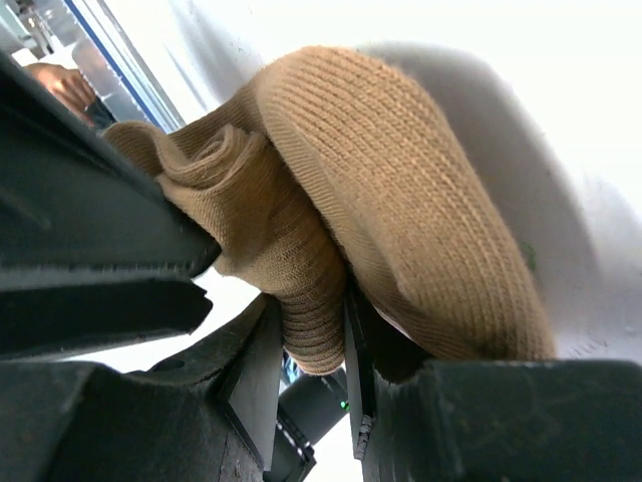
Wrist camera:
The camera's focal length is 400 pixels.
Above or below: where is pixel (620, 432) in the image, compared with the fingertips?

In the image, pixel (620, 432) is below the fingertips.

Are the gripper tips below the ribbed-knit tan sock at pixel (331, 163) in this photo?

Yes.

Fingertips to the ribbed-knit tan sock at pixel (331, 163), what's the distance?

Around 0.077 m to the ribbed-knit tan sock at pixel (331, 163).

